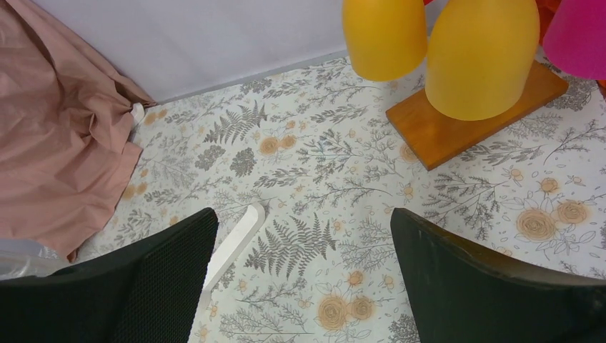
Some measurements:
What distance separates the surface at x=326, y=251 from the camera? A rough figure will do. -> 0.46 meters or so.
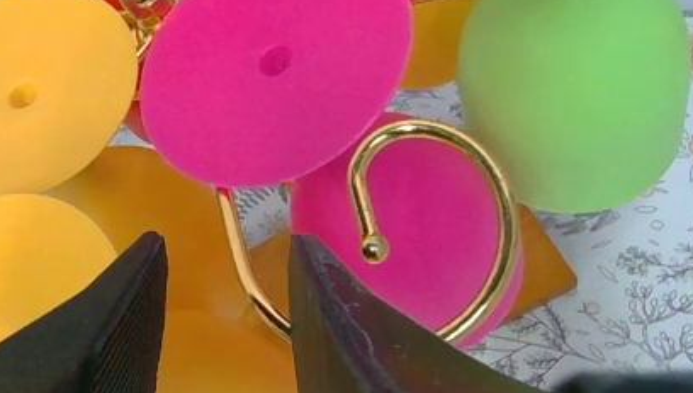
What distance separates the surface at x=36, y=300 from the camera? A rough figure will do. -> 0.16 meters or so.
